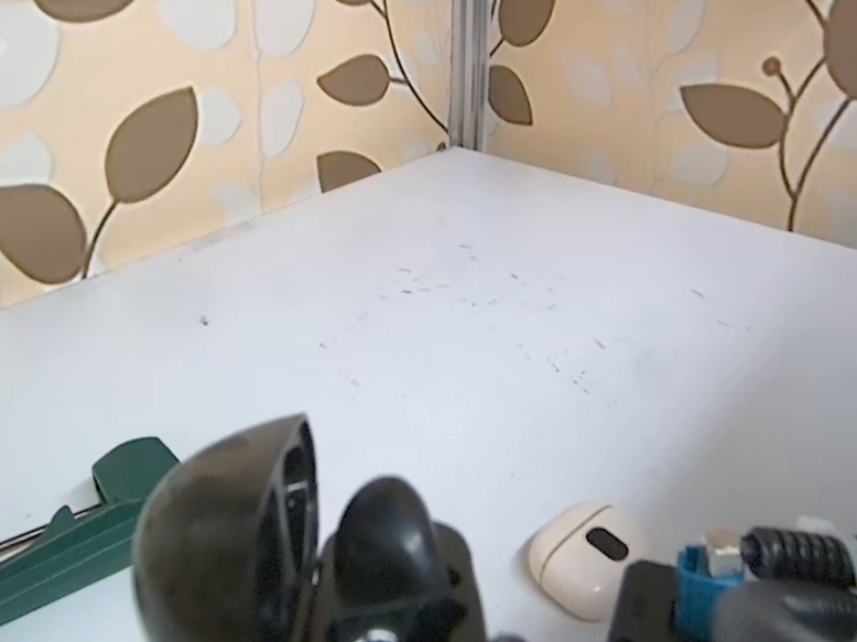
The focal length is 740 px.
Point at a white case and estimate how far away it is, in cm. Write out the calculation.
Location: (586, 574)
Opposite edges: (554, 603), (614, 506)
Size in pixels = √((614 − 554)² + (603 − 506)²) = 114 px
Real size ≈ 5.0 cm
Distance from the camera = focal length × real size / size in pixels = 740 × 5.0 / 114 = 32.5 cm
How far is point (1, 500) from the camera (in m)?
0.380
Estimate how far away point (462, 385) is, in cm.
46.2
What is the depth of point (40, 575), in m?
0.323
